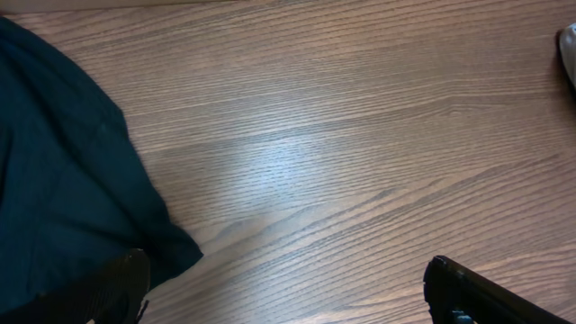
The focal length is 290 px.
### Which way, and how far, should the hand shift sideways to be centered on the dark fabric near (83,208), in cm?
Left by 19.9 cm

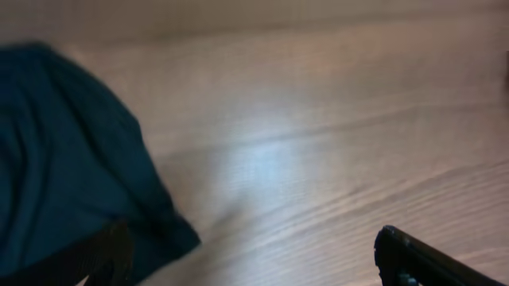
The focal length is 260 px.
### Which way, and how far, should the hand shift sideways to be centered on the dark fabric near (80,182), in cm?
Left by 20.7 cm

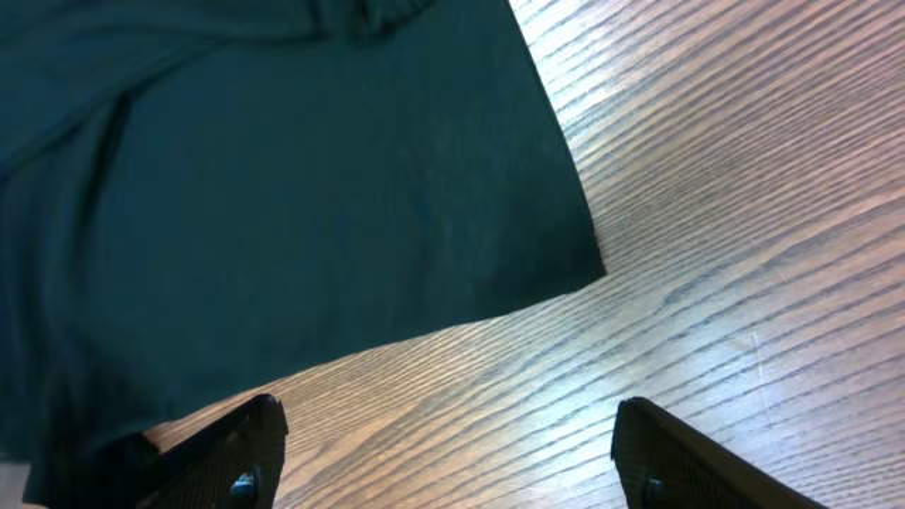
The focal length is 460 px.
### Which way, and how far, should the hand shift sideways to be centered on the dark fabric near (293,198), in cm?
Left by 8.9 cm

